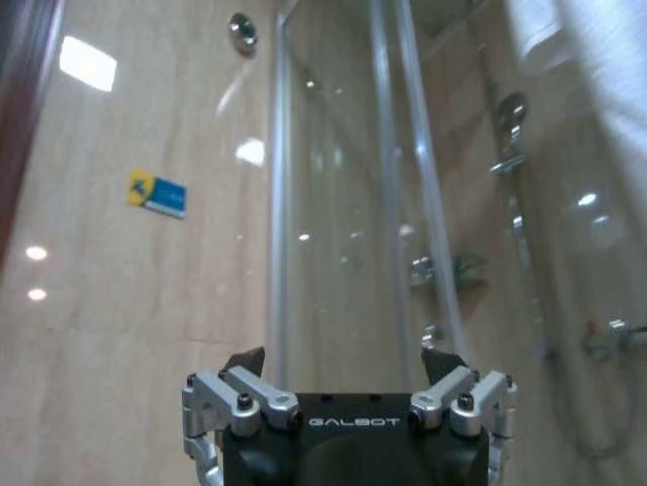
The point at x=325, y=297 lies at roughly 73.8 centimetres from the camera.
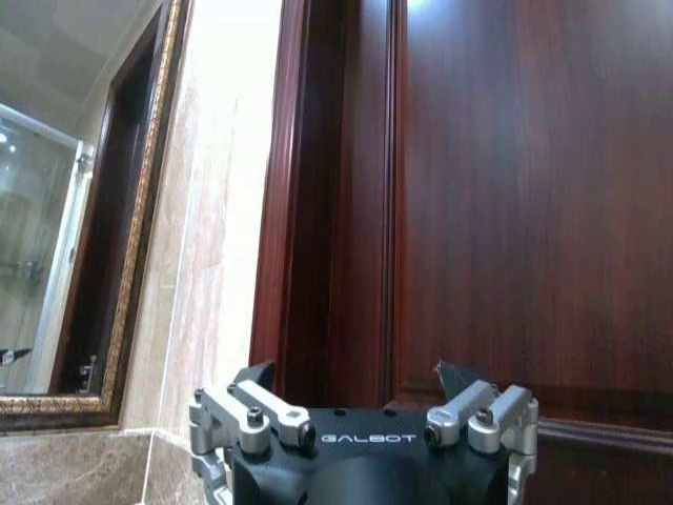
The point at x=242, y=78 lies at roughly 85.2 centimetres from the camera.
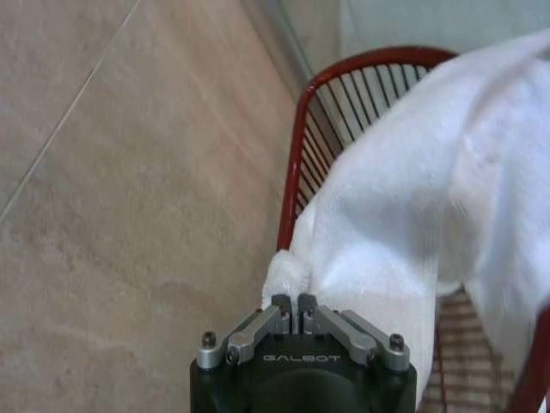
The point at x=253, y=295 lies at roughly 33.6 centimetres from the camera.
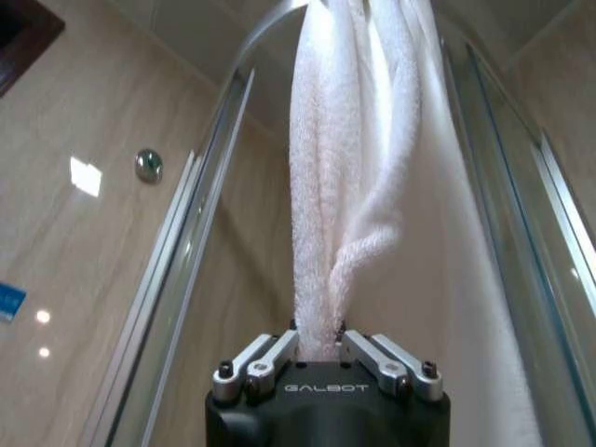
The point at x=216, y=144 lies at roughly 74.1 centimetres from the camera.
